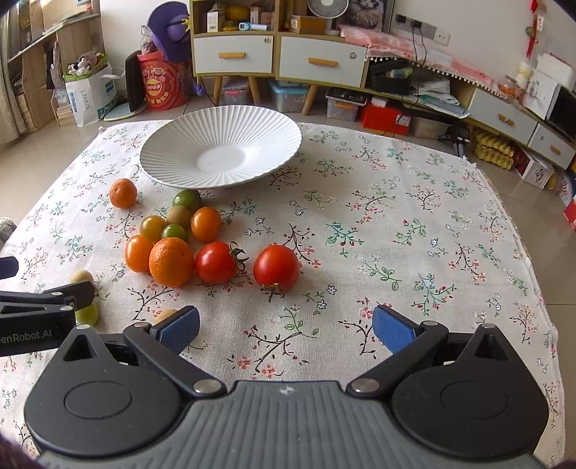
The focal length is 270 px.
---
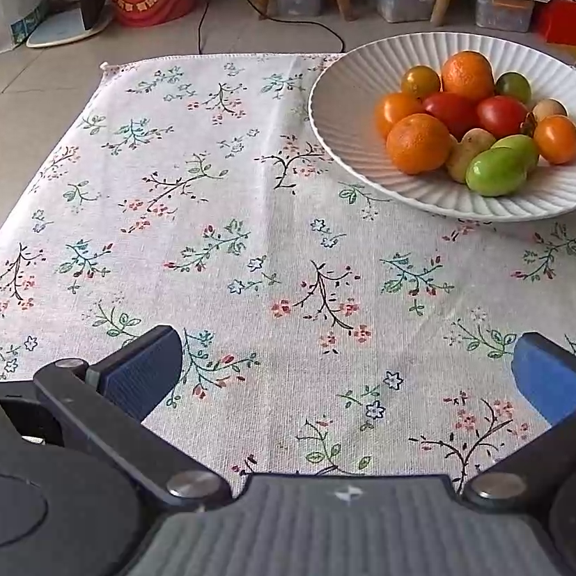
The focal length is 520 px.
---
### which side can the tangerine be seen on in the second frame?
right

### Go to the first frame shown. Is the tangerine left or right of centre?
left

